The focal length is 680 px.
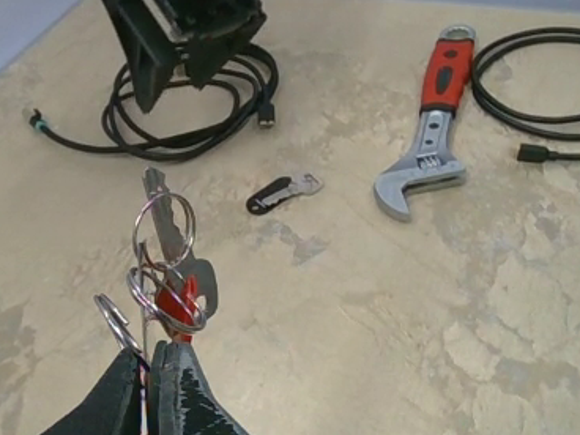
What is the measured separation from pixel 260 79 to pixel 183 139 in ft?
0.34

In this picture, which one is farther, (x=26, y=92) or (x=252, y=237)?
(x=26, y=92)

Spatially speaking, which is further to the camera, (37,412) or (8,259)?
(8,259)

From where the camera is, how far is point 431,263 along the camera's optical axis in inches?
19.47

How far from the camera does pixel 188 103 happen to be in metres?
0.67

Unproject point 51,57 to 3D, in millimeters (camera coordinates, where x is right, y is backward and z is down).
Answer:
(-283, -776, -189)

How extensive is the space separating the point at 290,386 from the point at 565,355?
16.7 centimetres

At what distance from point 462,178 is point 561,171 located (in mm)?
72

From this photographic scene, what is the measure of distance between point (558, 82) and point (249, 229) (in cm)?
29.6

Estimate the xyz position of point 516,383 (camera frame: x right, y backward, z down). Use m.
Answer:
(0.133, -0.423, 0.100)

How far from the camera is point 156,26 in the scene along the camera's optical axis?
464mm

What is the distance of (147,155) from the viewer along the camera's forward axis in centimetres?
60.9

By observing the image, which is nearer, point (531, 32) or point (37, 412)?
point (37, 412)

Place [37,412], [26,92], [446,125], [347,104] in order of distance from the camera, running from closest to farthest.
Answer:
[37,412], [446,125], [347,104], [26,92]

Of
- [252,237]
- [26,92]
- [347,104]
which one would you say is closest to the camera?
[252,237]

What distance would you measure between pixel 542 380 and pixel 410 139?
0.24m

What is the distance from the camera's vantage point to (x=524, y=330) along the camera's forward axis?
448 mm

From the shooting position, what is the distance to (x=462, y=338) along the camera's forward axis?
0.45 meters

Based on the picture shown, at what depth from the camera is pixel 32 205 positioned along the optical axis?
1.940ft

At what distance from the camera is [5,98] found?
72.7 cm

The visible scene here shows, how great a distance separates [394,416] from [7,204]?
0.39 m

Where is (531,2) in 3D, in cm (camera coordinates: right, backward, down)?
(24.8, -75.4, -22.3)

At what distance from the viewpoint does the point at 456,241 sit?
506mm
